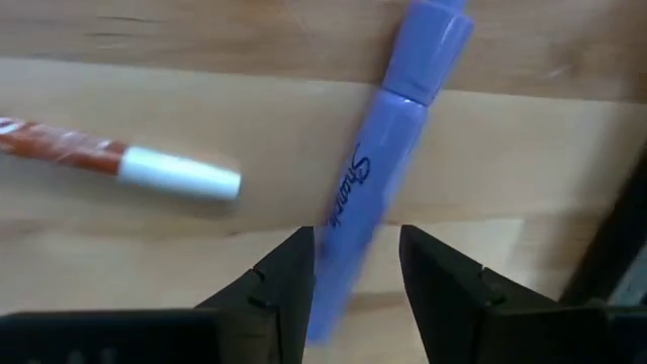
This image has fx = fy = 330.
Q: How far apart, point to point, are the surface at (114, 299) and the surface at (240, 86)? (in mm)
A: My estimate is 89 millimeters.
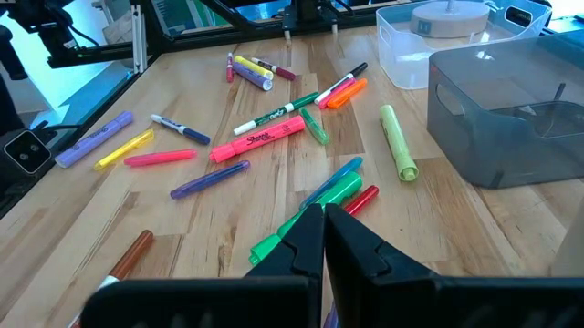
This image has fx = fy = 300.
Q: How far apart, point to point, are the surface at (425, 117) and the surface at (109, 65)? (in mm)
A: My estimate is 747 millimeters.
